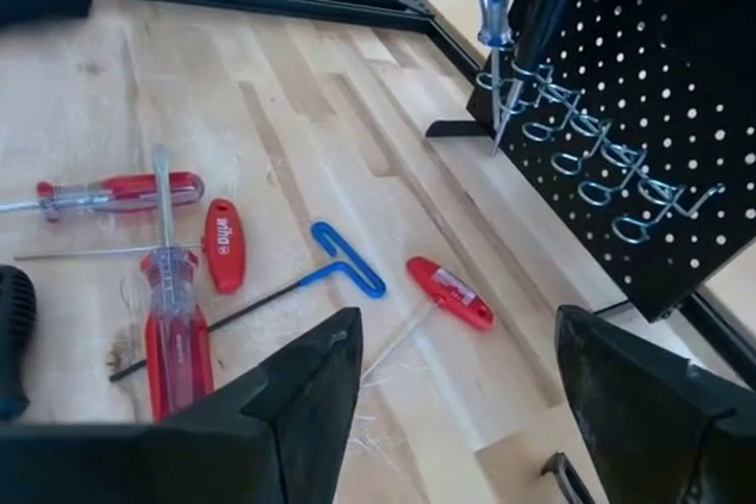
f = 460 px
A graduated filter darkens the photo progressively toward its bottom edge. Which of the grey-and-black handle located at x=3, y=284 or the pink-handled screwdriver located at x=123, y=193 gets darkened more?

the grey-and-black handle

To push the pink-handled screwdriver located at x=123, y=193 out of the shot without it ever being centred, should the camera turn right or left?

right

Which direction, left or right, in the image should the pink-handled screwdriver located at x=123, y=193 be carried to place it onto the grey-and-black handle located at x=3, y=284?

left

